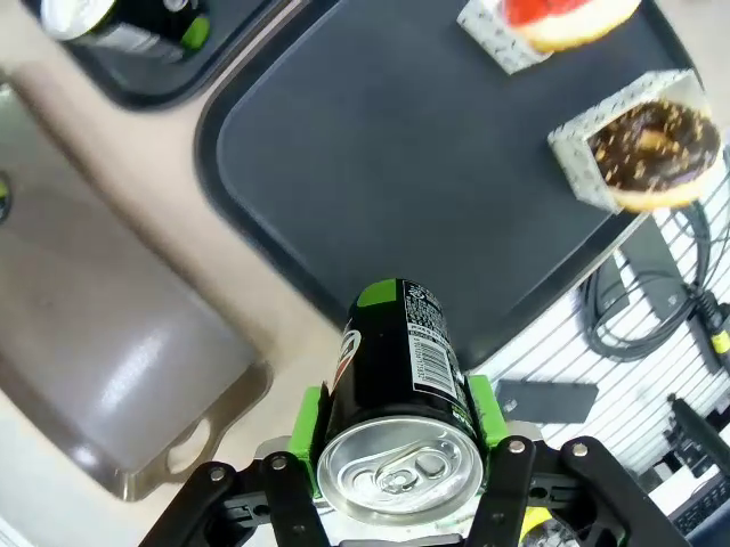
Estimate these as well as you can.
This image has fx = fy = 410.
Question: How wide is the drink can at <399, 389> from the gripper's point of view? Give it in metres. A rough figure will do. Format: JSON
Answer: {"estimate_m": 0.05}

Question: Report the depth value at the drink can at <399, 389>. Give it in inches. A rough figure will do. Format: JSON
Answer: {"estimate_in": 5}

